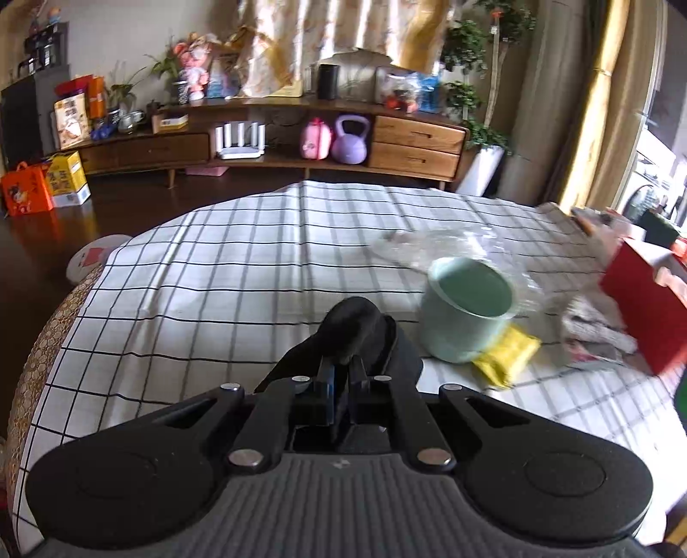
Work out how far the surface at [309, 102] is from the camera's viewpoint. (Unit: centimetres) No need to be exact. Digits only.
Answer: 146
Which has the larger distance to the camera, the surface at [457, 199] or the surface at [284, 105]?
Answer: surface at [284, 105]
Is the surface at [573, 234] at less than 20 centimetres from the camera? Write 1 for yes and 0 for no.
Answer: 0
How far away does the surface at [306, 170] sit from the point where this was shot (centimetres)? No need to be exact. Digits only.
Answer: 177
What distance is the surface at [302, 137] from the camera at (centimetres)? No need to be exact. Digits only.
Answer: 150
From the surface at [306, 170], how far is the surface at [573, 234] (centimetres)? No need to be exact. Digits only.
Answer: 150
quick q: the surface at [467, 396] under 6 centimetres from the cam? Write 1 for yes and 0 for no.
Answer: 0
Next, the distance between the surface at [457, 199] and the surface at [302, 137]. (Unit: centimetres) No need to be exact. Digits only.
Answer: 115
